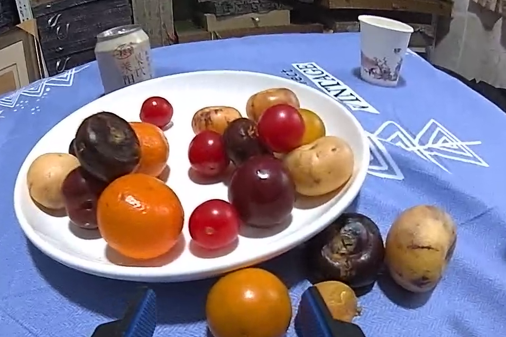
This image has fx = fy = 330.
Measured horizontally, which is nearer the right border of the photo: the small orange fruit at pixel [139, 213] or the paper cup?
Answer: The paper cup
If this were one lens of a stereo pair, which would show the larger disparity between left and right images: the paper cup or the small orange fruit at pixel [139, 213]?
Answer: The small orange fruit
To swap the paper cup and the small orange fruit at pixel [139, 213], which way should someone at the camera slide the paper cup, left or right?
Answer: Left
